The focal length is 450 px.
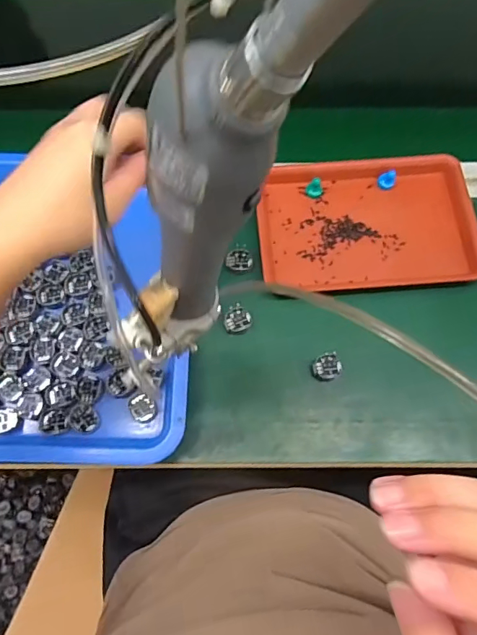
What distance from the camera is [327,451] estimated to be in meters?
0.434

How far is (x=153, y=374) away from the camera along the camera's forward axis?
0.442m

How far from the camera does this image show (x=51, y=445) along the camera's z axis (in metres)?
0.413

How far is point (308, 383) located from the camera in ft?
1.476

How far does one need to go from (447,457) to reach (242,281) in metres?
0.265

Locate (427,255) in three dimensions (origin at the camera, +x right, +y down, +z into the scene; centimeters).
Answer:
(20.9, -6.8, 50.0)

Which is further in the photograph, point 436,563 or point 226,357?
point 226,357

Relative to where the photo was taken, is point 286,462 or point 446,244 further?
point 446,244

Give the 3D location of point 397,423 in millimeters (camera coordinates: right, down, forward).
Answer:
(155, 104, 440)

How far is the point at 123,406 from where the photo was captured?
0.436 metres

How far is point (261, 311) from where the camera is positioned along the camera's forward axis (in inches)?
18.79

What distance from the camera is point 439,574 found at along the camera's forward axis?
171mm

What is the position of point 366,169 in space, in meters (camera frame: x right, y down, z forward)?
(0.150, -0.173, 0.528)

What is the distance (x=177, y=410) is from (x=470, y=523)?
277mm

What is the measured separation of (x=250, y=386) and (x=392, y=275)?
0.198m

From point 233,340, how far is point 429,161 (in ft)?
1.006

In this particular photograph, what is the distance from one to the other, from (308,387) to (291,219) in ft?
0.630

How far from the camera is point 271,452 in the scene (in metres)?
0.426

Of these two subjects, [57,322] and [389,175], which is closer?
[57,322]

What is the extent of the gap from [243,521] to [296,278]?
249mm

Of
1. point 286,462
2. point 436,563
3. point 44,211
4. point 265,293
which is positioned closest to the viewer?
point 436,563

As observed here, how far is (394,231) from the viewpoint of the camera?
51.1 cm

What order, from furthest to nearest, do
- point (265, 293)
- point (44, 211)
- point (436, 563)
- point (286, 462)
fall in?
point (265, 293), point (286, 462), point (44, 211), point (436, 563)
